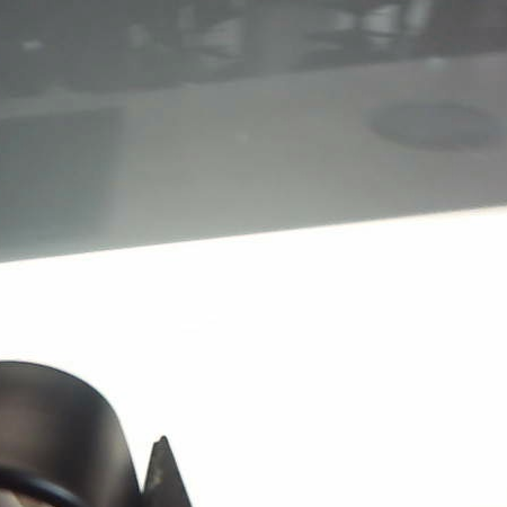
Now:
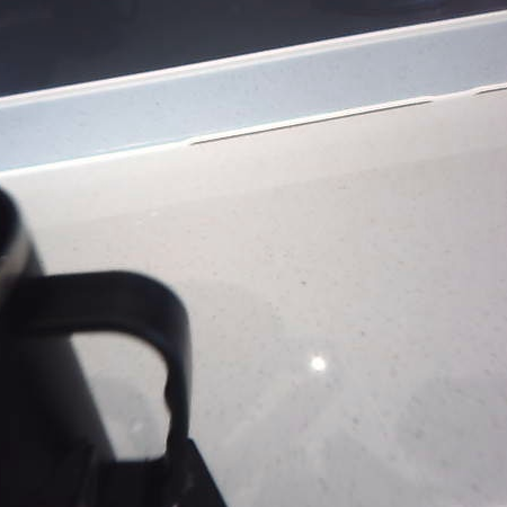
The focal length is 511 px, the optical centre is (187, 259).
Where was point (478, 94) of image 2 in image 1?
out of view
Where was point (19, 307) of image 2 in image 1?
on the gripper
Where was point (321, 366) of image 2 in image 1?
out of view
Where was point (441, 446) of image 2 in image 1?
out of view
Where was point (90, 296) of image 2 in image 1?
on the gripper
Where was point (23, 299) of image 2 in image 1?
on the gripper
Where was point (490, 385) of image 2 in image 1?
out of view
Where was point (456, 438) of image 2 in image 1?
out of view
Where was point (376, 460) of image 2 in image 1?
out of view
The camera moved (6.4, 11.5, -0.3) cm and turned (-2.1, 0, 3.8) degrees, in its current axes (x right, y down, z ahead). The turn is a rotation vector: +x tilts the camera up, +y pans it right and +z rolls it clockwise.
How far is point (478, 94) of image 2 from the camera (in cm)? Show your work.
Same point in image 1: out of view, so can't triangulate
Estimated depth ~ 41.8 cm
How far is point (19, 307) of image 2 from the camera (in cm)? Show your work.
Same point in image 1: it moves with the camera, so can't triangulate
Estimated depth ~ 10.4 cm
